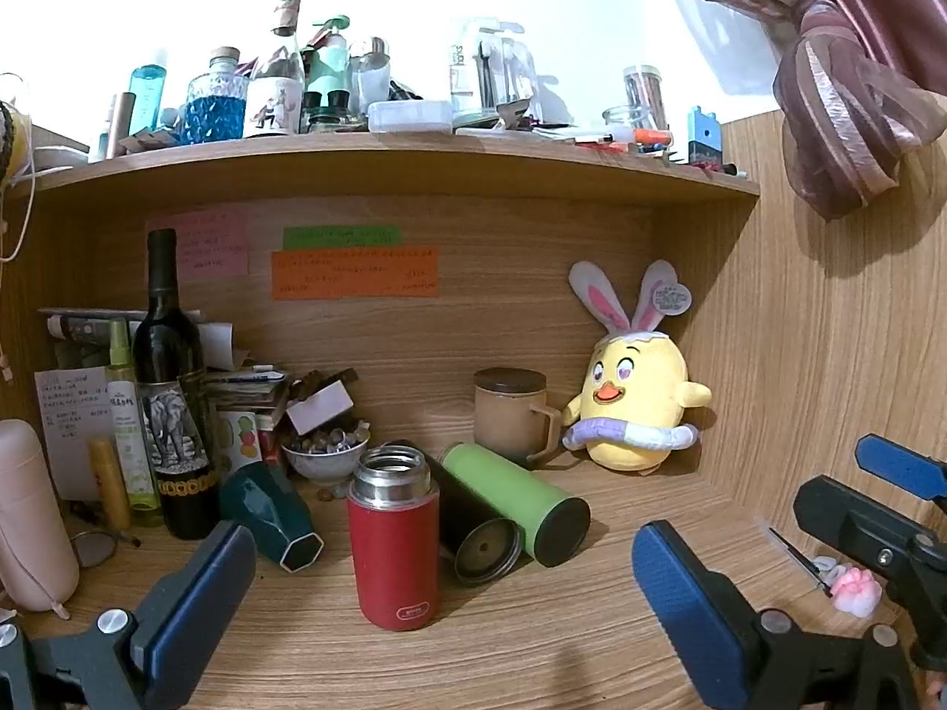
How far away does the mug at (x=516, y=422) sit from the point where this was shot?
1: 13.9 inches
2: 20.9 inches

2

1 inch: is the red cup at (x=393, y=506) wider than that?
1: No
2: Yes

2

